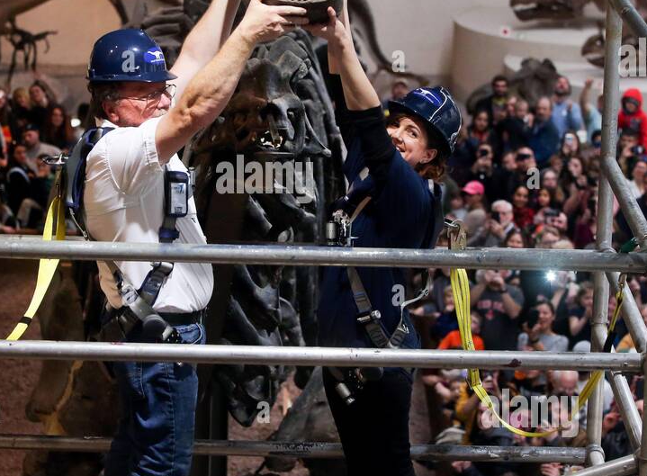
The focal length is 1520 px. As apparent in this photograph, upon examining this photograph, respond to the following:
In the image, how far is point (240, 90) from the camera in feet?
19.2

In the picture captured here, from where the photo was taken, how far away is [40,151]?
41.8 feet

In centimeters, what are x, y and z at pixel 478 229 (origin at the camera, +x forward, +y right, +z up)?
(1096, 111, 7)

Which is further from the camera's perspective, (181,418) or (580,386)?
(580,386)

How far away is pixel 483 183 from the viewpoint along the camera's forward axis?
12038mm

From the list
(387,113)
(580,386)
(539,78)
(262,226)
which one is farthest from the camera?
(539,78)

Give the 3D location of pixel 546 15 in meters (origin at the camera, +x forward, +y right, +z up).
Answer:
(15.96, 2.33, 2.33)

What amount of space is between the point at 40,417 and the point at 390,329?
11.2 ft

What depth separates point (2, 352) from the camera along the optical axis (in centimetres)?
402

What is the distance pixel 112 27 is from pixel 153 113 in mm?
11340

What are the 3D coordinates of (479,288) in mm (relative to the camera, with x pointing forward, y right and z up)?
(9753, 994, -322)

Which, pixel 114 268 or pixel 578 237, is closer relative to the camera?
pixel 114 268

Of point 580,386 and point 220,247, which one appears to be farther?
point 580,386

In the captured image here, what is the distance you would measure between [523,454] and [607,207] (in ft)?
2.84

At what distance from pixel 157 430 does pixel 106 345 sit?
488mm

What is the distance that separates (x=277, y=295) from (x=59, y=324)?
1664 mm

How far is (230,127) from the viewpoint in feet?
19.1

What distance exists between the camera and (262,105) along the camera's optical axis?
19.0ft

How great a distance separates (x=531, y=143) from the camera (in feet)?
43.1

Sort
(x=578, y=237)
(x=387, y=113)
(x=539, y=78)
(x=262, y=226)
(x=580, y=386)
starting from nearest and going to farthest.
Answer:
1. (x=387, y=113)
2. (x=262, y=226)
3. (x=580, y=386)
4. (x=578, y=237)
5. (x=539, y=78)

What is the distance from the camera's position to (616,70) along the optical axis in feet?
16.0

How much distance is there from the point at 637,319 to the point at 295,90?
76.9 inches

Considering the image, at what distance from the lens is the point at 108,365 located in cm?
666
